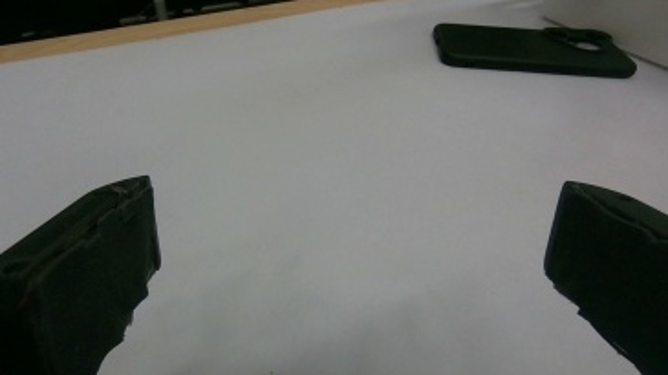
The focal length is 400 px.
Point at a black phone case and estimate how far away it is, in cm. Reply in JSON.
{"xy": [571, 52], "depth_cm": 34.9}
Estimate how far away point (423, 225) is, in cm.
20.6
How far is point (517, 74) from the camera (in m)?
0.336
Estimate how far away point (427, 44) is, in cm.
37.5
